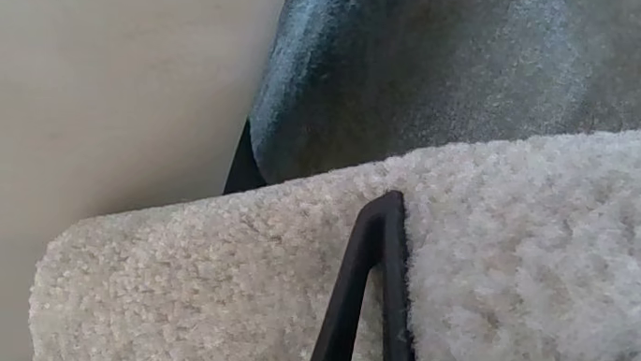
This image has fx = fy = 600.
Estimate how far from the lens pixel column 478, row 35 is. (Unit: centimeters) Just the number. 39.7
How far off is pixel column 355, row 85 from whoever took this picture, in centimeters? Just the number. 48.9
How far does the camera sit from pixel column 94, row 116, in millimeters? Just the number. 231
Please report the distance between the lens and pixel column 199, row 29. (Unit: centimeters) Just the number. 22.9
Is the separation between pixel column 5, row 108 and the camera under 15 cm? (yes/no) no
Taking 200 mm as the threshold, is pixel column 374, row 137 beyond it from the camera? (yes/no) yes
